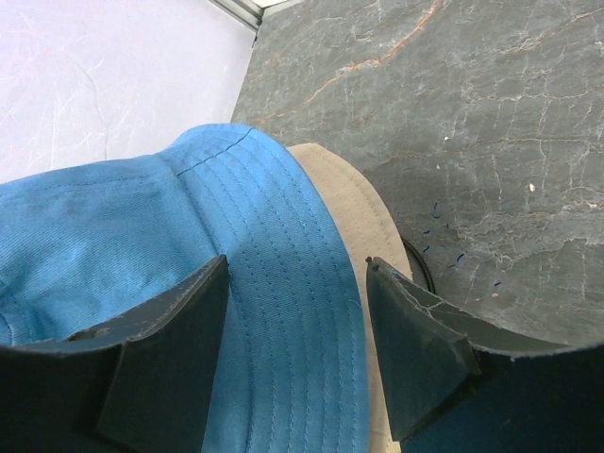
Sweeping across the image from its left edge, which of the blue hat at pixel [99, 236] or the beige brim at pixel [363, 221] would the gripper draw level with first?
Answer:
The blue hat
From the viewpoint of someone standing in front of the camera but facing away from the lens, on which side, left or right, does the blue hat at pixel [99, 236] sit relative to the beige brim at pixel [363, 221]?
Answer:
Left
